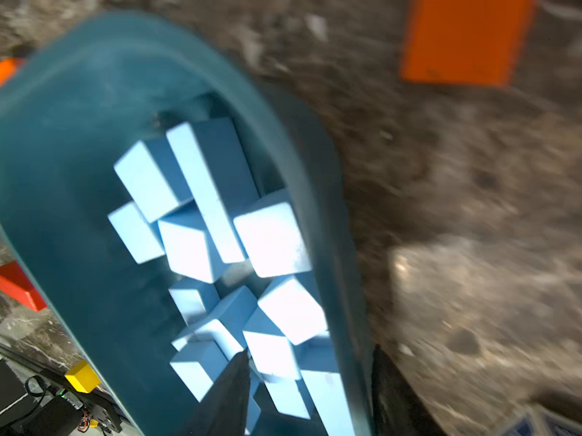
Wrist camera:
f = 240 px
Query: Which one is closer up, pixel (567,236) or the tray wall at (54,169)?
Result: pixel (567,236)
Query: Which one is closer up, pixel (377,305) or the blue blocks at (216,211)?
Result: blue blocks at (216,211)
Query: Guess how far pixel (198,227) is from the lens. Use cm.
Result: 11.9
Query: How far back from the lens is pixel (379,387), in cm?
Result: 7.2
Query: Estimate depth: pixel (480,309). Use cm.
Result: 10.8
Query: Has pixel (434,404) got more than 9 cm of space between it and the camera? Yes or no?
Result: yes
